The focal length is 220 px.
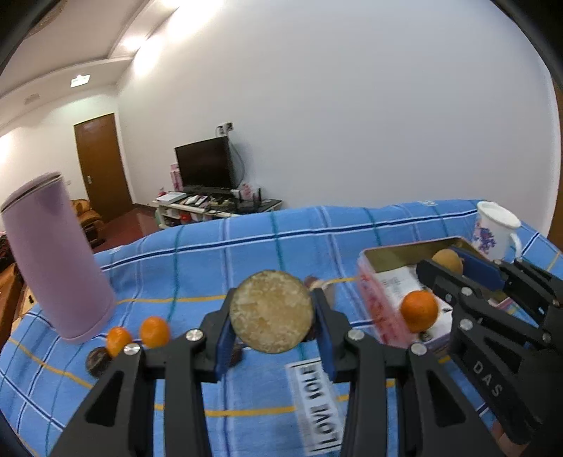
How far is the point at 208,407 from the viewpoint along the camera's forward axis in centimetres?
14.1

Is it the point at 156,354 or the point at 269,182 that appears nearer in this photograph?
the point at 156,354

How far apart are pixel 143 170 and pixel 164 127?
1.132 m

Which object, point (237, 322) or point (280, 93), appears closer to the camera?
point (237, 322)

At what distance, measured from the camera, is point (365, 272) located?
23.2 centimetres

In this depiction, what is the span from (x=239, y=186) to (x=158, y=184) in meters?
1.738

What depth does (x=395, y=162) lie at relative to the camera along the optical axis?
103.4 centimetres

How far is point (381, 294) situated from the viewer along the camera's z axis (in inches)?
7.50

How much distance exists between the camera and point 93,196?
2.880 m

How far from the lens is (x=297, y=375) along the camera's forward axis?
169 mm

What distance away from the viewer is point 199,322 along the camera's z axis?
0.236 metres

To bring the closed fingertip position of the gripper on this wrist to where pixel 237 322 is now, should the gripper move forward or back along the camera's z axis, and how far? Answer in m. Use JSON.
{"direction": "back", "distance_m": 0.042}

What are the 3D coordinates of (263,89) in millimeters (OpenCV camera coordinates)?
(-88, -1085, 1270)

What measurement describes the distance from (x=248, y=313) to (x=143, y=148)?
3525 millimetres

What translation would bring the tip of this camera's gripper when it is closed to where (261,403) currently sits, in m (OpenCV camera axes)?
(-0.012, 0.105, 0.016)

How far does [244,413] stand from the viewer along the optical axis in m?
0.137

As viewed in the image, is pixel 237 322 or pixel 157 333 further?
pixel 157 333

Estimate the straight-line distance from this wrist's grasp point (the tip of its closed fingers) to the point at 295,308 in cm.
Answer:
4.5

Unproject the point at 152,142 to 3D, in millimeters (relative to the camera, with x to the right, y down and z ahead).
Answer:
(-1683, -1344, 2390)

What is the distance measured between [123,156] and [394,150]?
14.327ft

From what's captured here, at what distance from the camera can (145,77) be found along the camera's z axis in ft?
6.288

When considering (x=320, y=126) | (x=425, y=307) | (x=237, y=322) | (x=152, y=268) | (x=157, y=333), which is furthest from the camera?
(x=320, y=126)

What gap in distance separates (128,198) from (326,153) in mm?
3964

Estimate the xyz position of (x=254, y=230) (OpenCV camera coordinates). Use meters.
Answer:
(-0.032, -0.016, 0.323)

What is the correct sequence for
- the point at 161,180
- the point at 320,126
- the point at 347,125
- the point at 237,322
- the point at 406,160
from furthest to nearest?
the point at 161,180 > the point at 320,126 > the point at 347,125 > the point at 406,160 > the point at 237,322

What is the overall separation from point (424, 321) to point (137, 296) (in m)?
0.383

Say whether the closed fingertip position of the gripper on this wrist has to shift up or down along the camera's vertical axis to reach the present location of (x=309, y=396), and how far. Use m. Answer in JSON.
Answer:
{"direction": "down", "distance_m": 0.098}
